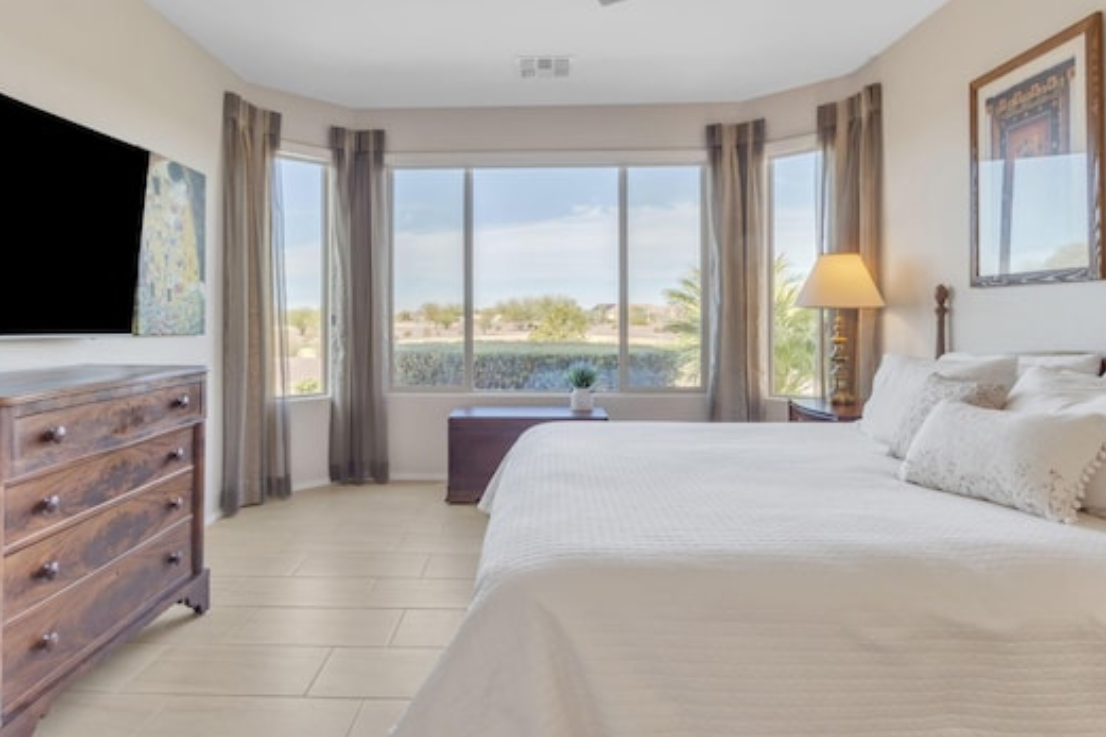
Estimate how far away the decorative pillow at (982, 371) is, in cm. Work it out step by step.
Endpoints: (936, 359), (1017, 375)
Physical size ~ 29.9 cm
Size in the image = sqrt((1017 - 936)**2 + (375 - 359)**2) = 83 px
Focal length ~ 670 px
Distance = focal length * physical size / size in the image = 670 * 29.9 / 83 = 241.4 cm
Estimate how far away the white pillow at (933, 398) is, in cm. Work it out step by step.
Endpoints: (888, 448), (1008, 388)
Physical size ~ 44.8 cm
Size in the image = sqrt((1008 - 888)**2 + (448 - 388)**2) = 134 px
Distance = focal length * physical size / size in the image = 670 * 44.8 / 134 = 224.0 cm
